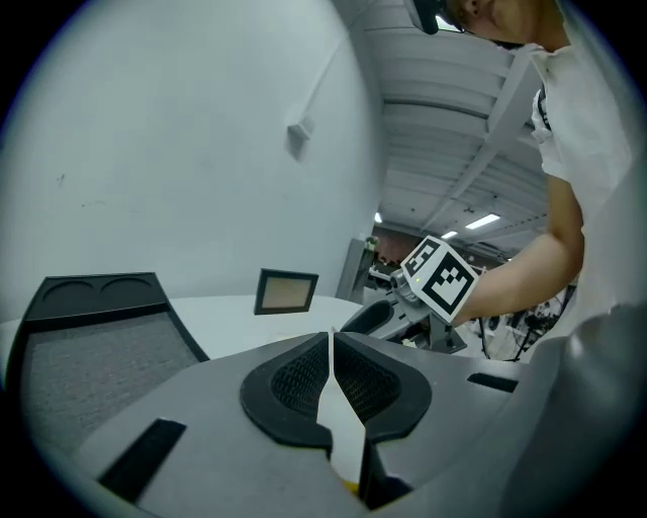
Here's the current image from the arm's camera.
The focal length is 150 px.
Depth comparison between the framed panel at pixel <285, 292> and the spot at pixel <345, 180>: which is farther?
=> The spot at pixel <345, 180>.
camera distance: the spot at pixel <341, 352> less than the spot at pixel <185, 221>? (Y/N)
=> Y.
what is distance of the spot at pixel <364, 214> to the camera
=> About 163.9 cm.
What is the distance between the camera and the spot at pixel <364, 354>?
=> About 7.4 cm.
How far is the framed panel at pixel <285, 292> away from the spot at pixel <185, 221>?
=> About 28.6 cm.
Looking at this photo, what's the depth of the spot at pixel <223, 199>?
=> About 33.2 cm.
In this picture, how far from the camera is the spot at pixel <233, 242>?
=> About 39.2 cm.
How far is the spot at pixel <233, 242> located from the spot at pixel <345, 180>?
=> About 81.1 cm.
